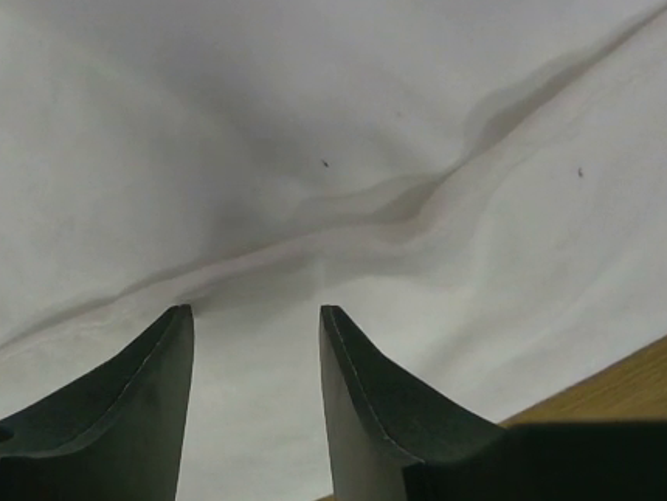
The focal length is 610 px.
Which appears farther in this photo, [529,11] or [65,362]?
[65,362]

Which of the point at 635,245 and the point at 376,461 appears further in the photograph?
the point at 635,245

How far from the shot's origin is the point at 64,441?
7.0 centimetres

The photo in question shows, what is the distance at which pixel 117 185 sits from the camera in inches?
5.43

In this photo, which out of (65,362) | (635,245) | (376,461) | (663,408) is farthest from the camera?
(663,408)

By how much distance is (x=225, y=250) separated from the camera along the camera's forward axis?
153 mm

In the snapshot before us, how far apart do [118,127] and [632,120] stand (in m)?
0.13

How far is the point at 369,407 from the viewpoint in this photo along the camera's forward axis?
0.09 m

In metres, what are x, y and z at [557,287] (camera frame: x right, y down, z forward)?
(0.066, 0.011, 0.186)

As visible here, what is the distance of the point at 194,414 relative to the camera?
18.1cm

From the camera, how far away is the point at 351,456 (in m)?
0.09

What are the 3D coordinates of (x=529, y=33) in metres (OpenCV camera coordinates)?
(0.044, -0.050, 0.142)

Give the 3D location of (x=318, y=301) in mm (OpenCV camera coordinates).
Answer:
(-4, 14, 168)

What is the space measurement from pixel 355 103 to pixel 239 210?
0.04 meters

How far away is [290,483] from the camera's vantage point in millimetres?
207

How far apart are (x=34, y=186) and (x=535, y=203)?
0.416ft

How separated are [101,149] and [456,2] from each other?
8.5 centimetres

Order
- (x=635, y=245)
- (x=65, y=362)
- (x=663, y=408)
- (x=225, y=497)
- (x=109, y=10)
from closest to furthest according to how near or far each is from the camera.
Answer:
1. (x=109, y=10)
2. (x=65, y=362)
3. (x=635, y=245)
4. (x=225, y=497)
5. (x=663, y=408)

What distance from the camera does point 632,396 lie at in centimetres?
22.2

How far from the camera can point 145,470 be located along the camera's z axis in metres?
0.10

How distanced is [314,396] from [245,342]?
0.03m

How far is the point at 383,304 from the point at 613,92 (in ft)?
0.26

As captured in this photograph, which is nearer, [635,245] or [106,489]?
[106,489]
